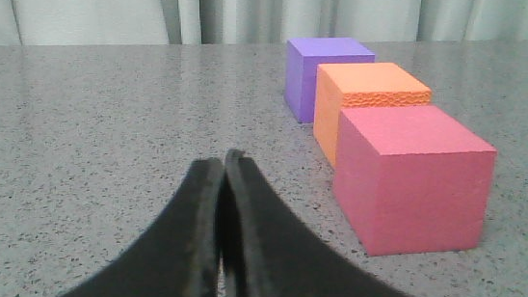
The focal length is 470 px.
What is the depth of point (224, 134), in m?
0.382
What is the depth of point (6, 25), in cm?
62.3
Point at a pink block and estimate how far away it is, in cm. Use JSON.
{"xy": [414, 174], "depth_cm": 23.3}
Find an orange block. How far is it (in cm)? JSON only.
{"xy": [348, 84], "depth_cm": 32.1}
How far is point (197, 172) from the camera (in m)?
0.111
